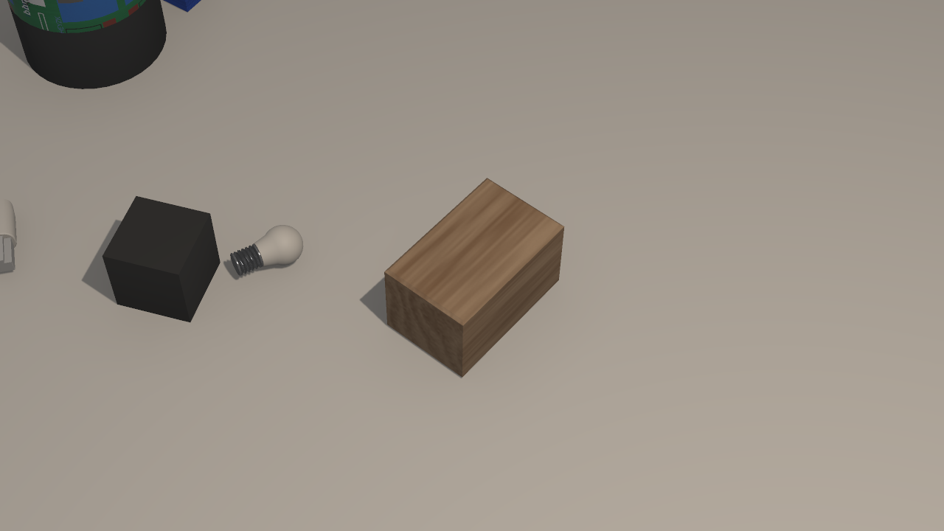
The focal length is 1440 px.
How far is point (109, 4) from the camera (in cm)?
71.7
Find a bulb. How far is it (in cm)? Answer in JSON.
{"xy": [270, 250], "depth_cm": 67.2}
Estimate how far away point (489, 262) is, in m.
0.634
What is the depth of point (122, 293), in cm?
66.1
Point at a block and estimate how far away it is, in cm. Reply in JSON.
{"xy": [473, 276], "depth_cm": 62.9}
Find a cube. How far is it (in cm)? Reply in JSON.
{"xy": [162, 259], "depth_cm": 64.1}
